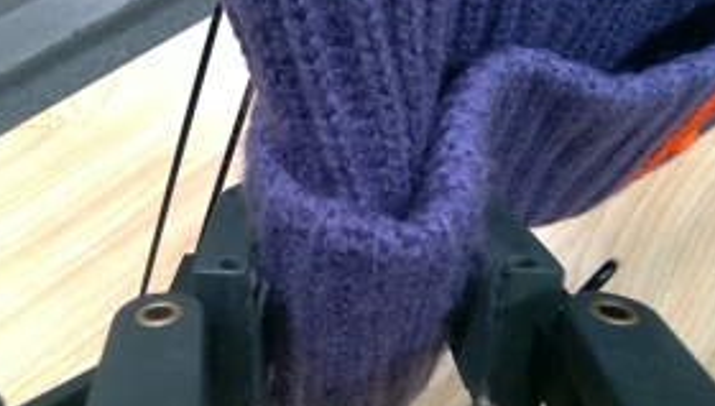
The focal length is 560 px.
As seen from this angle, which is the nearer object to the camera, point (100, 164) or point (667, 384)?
point (667, 384)

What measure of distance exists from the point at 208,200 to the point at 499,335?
305 millimetres

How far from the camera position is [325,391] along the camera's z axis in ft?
0.268

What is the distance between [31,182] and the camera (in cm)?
35.4

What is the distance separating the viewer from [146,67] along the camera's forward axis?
1.380ft

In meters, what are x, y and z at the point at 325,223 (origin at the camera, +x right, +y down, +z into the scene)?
(-0.004, 0.002, 0.064)

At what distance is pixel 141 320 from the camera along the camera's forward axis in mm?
67

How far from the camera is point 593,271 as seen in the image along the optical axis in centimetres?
34.6

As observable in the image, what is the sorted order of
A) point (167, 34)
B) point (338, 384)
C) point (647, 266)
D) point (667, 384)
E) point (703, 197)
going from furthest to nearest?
point (167, 34) → point (703, 197) → point (647, 266) → point (338, 384) → point (667, 384)

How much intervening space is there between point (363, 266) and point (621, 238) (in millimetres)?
335

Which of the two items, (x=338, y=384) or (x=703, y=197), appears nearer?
(x=338, y=384)

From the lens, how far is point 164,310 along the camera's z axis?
69 millimetres

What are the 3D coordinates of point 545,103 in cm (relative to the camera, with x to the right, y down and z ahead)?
(2.8, -1.5, 8.7)

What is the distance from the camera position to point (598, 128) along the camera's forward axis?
0.093 metres

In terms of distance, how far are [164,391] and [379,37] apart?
4.3 centimetres

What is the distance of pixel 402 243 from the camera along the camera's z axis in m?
0.065

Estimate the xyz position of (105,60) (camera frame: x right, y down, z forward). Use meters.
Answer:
(-0.594, -0.338, 1.244)

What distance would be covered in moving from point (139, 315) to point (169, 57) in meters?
0.402

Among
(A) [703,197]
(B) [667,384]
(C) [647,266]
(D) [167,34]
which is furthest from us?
(D) [167,34]

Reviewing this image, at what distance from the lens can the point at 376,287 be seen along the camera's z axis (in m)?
0.068

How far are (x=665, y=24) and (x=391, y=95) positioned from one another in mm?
57

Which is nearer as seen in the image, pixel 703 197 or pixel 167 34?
pixel 703 197
